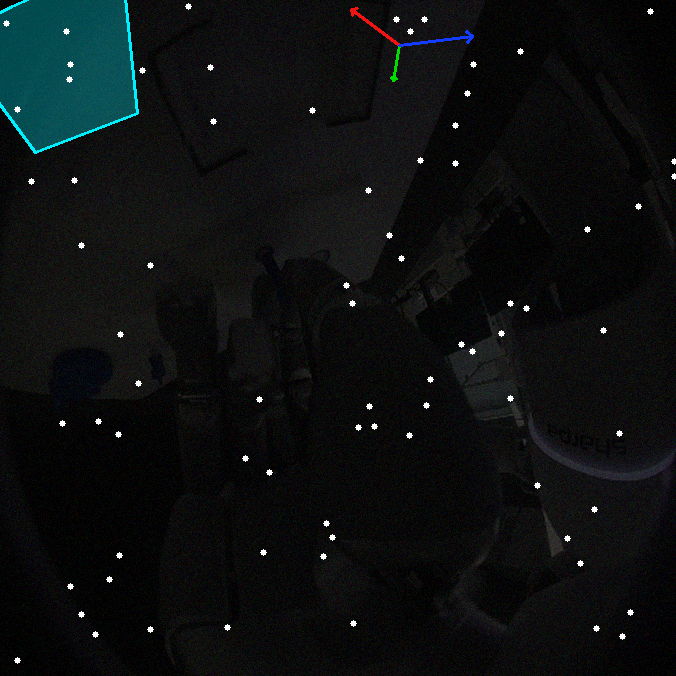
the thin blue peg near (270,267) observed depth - 12.1 centimetres
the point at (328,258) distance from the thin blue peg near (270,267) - 6.2 centimetres
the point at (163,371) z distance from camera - 13.6 centimetres
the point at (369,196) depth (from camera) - 13.2 centimetres
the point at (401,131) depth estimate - 9.2 centimetres
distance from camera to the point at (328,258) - 16.8 centimetres
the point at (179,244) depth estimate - 8.2 centimetres
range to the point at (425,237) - 24.7 centimetres
